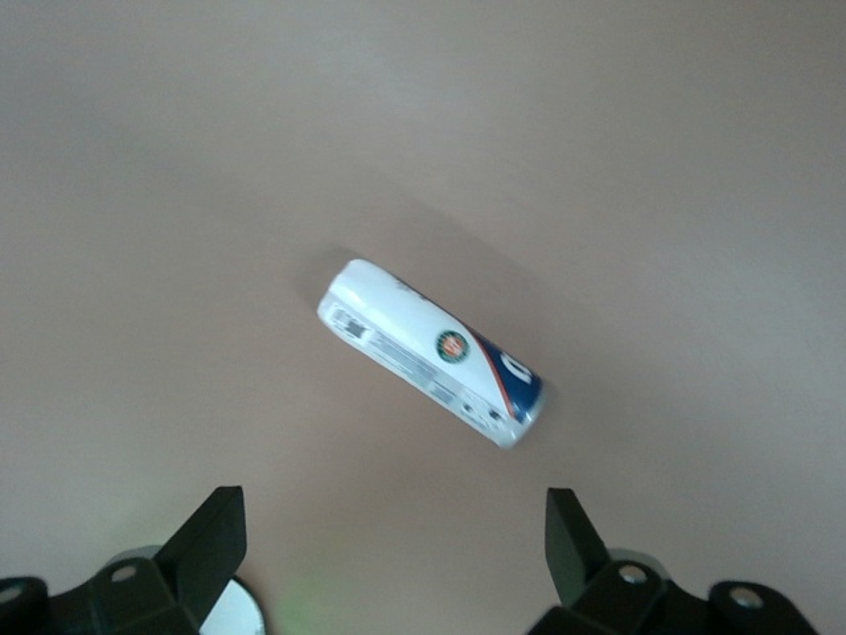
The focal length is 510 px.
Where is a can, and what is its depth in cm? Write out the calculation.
Position in the image: (368, 307)
Endpoints: (332, 283), (535, 420)
Span in the image = sqrt((535 - 332)**2 + (420 - 283)**2) = 245 px
Actual span ~ 21.7 cm
Depth = focal length * actual span / span in the image = 510 * 21.7 / 245 = 45.2 cm
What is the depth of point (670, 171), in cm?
45.7
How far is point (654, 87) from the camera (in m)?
0.444
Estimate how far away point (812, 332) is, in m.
0.476
